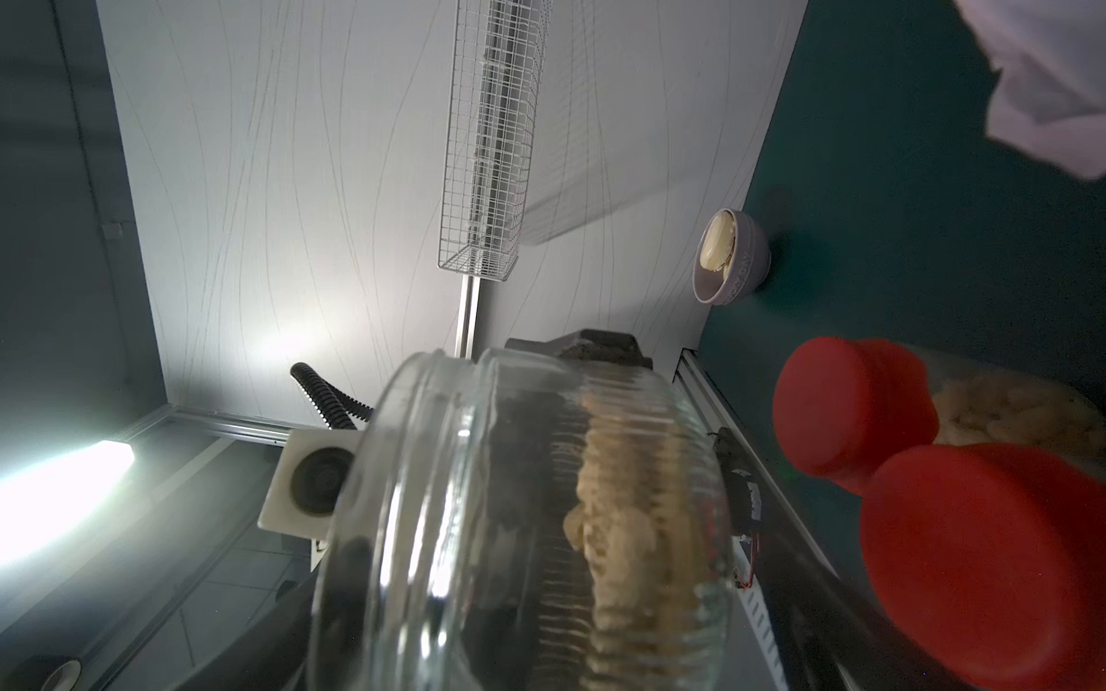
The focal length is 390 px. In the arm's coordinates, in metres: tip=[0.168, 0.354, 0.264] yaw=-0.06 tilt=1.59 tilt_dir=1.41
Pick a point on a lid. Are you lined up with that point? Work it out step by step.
Lid: at (854, 411)
Where the gripper would land, going straight down: (1009, 644)
Error right in the picture: about 0.022 m (measured parallel to the ground, though from here the point appears left of the landing spot)
Error up in the picture: about 0.077 m
Picture right, in the arm's axes = (cos(yaw), sin(yaw)) = (cos(-0.06), sin(-0.06)) = (0.998, -0.060)
Picture up, in the arm's axes = (-sin(yaw), cos(yaw)) = (0.060, 0.998)
Move = error right * picture right + error up * picture up = 0.022 * (0.998, -0.060) + 0.077 * (0.060, 0.998) = (0.027, 0.076) m
Goal = tip + move = (0.168, 0.354) + (0.027, 0.076) = (0.195, 0.430) m
Length of the move = sqrt(0.027^2 + 0.076^2) = 0.081 m
Lined up (within 0.02 m)? 0.081 >= 0.02, so no
